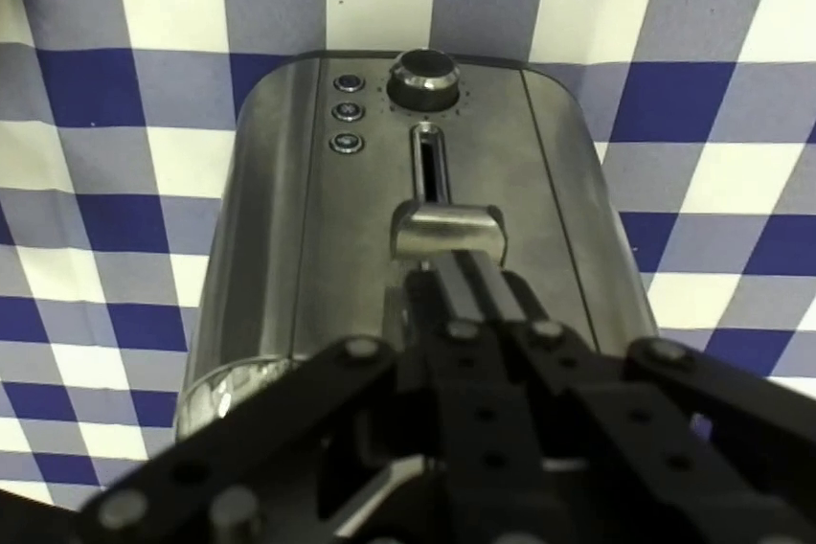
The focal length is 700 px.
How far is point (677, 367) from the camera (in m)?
0.118
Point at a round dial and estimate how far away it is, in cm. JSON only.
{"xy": [423, 79], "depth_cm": 24.8}
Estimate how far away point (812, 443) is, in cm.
10.1
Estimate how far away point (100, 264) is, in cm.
39.1
